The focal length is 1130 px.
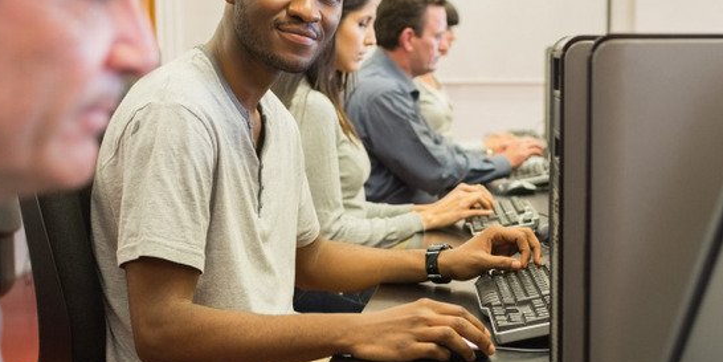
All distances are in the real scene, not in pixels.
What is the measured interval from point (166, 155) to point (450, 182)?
6.19 ft

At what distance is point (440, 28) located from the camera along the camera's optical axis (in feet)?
13.7

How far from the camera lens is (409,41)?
4.02 metres

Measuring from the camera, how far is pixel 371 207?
277cm

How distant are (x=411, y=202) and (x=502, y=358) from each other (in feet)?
6.88

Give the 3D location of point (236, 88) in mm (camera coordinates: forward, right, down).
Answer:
(1627, -175, -130)

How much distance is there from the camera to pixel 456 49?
5.79 metres

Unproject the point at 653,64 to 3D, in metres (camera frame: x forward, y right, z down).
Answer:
(0.89, 0.23, -0.09)

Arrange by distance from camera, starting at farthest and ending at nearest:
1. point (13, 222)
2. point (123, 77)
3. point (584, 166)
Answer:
point (13, 222) > point (584, 166) > point (123, 77)

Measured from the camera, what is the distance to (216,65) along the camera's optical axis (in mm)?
1607

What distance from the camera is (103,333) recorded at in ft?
4.91

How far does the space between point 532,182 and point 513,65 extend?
2.69 m

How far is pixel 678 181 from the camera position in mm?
901

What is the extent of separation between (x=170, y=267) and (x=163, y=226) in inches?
2.0

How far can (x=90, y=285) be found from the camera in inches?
57.8

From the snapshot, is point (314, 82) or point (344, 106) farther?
point (344, 106)

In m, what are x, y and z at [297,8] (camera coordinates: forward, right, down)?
(1.67, -0.09, -0.25)

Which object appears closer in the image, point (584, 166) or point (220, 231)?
point (584, 166)

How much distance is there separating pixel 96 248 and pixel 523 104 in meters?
4.51

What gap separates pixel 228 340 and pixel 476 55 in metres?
4.56

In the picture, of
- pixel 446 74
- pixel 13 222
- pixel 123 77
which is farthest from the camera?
pixel 446 74

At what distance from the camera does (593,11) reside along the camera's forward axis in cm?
565

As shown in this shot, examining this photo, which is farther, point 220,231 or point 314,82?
point 314,82
